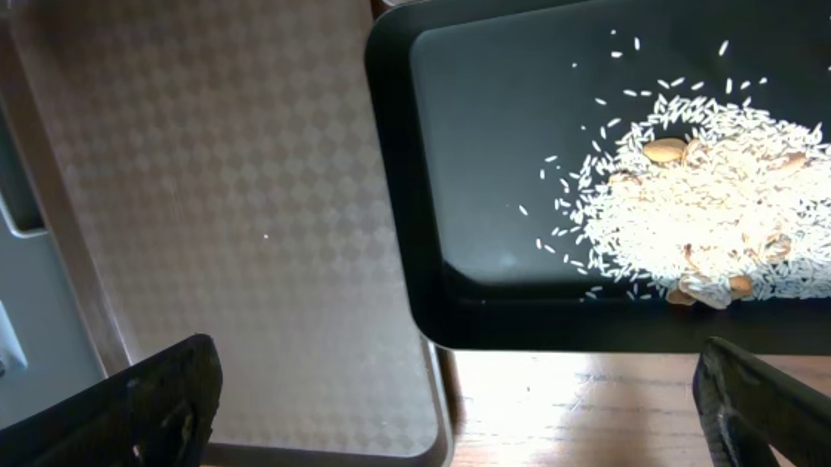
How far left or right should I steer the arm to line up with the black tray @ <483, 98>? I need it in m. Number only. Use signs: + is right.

0.016

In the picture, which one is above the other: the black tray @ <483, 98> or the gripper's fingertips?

the black tray @ <483, 98>

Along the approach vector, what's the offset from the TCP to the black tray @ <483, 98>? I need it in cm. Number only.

19.7

